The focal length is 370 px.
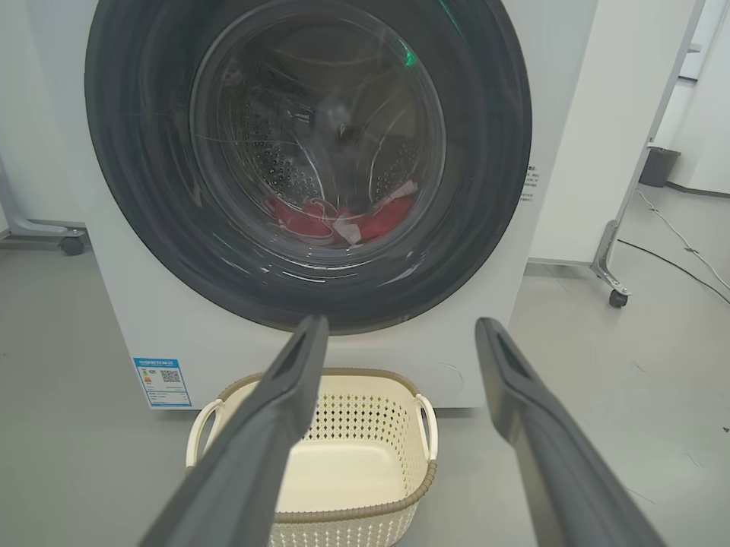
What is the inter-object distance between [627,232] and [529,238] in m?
1.368

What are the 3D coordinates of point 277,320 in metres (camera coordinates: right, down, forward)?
(-0.102, 0.056, 0.455)

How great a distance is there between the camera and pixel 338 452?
1.792 ft

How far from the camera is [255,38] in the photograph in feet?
1.214

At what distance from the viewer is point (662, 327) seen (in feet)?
2.869

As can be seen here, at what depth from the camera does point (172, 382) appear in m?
0.555

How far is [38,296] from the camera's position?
0.825m

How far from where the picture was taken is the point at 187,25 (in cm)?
34.7

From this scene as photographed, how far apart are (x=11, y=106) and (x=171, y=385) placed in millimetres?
717

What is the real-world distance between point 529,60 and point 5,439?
32.59 inches

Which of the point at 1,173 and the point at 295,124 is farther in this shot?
the point at 1,173

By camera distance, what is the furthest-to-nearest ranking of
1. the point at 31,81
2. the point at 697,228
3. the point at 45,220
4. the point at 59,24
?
the point at 697,228
the point at 45,220
the point at 31,81
the point at 59,24

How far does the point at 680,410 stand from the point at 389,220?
67.9 centimetres

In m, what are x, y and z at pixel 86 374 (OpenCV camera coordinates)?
(-0.460, 0.168, 0.660)

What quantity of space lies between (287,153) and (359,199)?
0.103 m

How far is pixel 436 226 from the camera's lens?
17.31 inches

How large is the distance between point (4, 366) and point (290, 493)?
548 mm

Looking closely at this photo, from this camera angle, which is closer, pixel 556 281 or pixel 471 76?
pixel 471 76

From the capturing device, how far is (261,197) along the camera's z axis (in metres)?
0.486

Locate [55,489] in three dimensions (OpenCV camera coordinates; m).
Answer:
(-0.389, 0.272, 0.495)

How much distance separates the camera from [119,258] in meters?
0.458

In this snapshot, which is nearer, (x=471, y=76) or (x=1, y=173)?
(x=471, y=76)

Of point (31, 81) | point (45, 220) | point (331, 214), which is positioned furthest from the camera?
point (45, 220)
